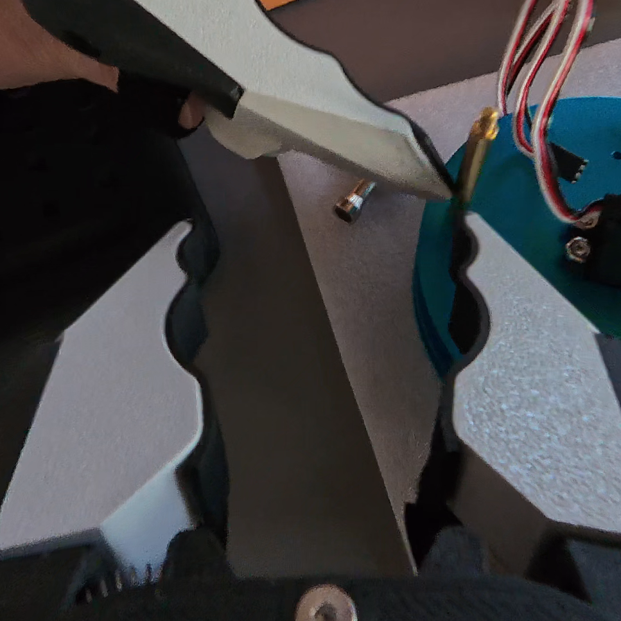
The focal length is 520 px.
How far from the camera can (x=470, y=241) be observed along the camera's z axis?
4.53 inches

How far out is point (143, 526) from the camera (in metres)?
0.07

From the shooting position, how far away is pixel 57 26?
0.367 feet

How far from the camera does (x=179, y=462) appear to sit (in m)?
0.07

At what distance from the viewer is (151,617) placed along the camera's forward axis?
5.5cm

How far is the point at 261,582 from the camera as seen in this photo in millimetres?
57

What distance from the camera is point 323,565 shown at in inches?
6.64

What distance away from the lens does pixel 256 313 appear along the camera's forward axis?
0.20m

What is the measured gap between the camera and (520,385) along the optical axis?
8.1 centimetres
